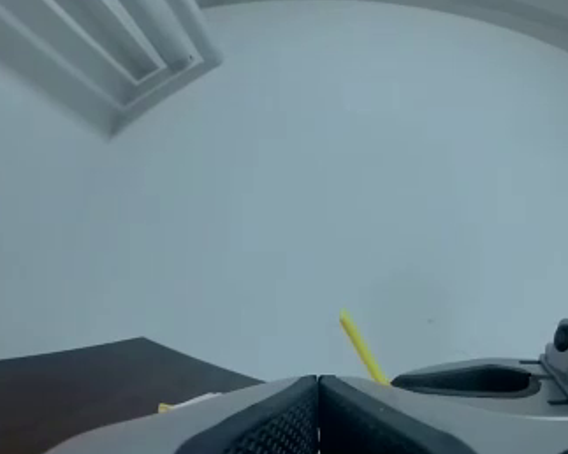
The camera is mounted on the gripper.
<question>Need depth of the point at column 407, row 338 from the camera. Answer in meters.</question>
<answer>0.803 m.</answer>
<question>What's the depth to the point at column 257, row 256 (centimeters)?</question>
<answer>Its depth is about 99.8 cm.</answer>
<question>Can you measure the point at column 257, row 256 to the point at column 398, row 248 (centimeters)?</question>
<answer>It comes to 51.9 cm.</answer>
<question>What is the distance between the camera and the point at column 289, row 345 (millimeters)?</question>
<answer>It's roughly 892 mm from the lens.</answer>
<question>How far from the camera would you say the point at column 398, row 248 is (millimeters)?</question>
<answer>883 mm.</answer>
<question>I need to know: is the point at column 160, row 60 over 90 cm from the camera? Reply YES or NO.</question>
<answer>YES</answer>
